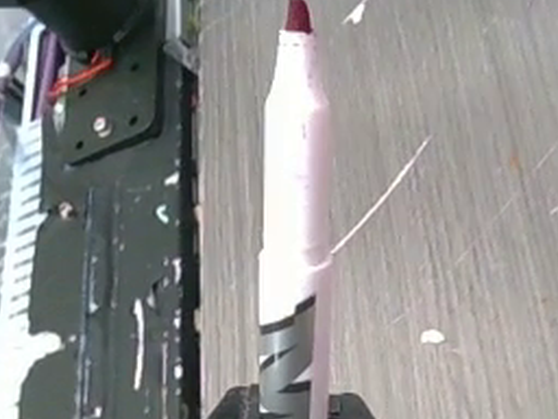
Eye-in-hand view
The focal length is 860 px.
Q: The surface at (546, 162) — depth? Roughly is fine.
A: 36 cm from the camera.
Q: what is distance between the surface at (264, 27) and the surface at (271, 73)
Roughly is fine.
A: I get 3 cm.
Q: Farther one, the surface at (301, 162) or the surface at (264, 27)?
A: The surface at (264, 27) is more distant.
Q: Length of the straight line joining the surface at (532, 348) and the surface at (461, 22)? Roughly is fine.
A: I'd say 17 cm.
